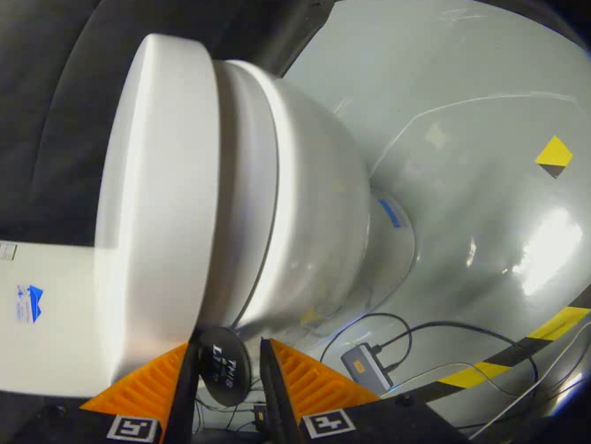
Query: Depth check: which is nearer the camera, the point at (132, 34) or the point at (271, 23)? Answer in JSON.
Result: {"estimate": "point at (132, 34)"}
